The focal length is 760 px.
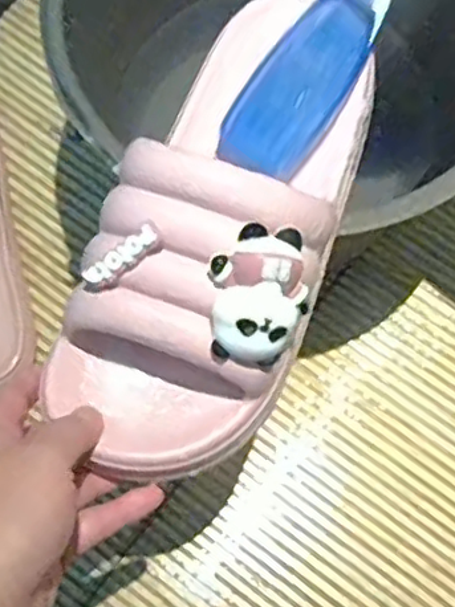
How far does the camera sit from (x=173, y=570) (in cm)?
49.0

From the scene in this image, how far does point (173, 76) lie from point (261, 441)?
276 mm

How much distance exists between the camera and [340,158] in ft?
1.25

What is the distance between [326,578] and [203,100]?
1.017ft

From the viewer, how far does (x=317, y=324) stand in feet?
1.82

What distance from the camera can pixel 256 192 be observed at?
1.029 feet

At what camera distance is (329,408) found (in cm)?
53.8

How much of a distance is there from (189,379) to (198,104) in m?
0.13

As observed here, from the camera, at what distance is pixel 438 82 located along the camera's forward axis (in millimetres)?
542

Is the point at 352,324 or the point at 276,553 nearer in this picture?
the point at 276,553

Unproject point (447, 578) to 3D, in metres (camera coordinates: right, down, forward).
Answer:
(0.147, 0.183, 0.498)

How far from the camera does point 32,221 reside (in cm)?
57.8

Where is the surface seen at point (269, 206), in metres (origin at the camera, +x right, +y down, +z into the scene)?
(0.016, -0.037, 0.314)

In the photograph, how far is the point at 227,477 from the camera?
515mm

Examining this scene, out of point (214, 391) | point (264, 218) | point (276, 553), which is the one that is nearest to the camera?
point (264, 218)

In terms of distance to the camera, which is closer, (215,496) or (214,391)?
(214,391)

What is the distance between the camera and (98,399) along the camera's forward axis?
1.101 ft

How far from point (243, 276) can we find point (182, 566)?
0.872 feet

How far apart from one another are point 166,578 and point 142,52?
361 mm

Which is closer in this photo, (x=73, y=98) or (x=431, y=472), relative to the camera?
(x=73, y=98)

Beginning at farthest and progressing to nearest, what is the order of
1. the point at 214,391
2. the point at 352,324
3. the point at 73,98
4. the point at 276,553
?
the point at 352,324 → the point at 276,553 → the point at 73,98 → the point at 214,391

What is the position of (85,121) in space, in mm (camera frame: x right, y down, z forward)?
(-75, -94, 414)

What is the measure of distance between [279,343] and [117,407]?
0.261ft
